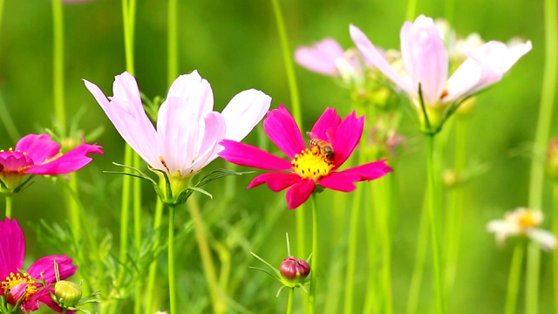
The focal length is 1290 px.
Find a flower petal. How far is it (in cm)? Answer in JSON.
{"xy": [129, 116], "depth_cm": 43.3}
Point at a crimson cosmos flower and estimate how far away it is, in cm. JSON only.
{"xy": [304, 157], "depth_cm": 45.9}
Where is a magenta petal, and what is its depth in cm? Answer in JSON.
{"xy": [67, 161], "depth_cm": 45.1}
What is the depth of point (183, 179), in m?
0.442
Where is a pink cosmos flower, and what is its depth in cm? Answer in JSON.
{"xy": [435, 64], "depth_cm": 48.7}
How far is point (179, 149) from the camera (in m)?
0.440
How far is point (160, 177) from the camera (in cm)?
44.7
